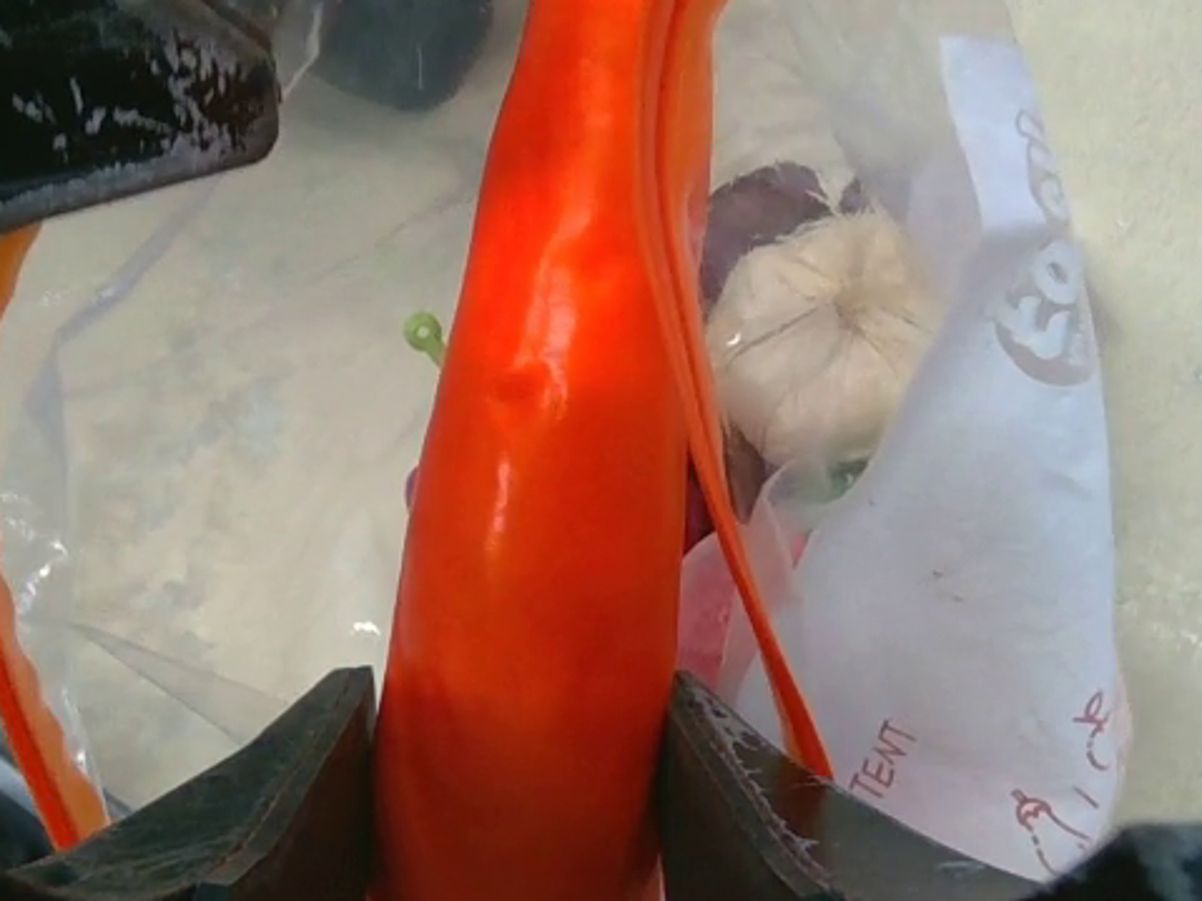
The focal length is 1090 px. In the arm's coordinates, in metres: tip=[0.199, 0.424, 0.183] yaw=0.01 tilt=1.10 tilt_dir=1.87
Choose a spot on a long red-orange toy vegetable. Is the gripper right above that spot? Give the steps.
Long red-orange toy vegetable: pixel (543, 465)
Spot straight below the gripper: (833, 722)
Error right in the image ≈ 0.024 m, after correcting for the viewing angle (in raw pixels, the point is left of the landing spot)
Error up in the image ≈ 0.021 m
Image right, in the arm's axes = (cos(yaw), sin(yaw)) = (cos(0.01), sin(0.01)) = (1.000, 0.010)
Image up, in the arm's axes = (-sin(yaw), cos(yaw)) = (-0.010, 1.000)
Move = error right × image right + error up × image up = 0.024 × (1.000, 0.010) + 0.021 × (-0.010, 1.000) = (0.024, 0.021) m
New position = tip + move = (0.199, 0.424) + (0.024, 0.021) = (0.223, 0.445) m
Length of the move = √(0.024² + 0.021²) = 0.032 m
Lined up (within 0.02 m)? 0.032 ≥ 0.02, so no
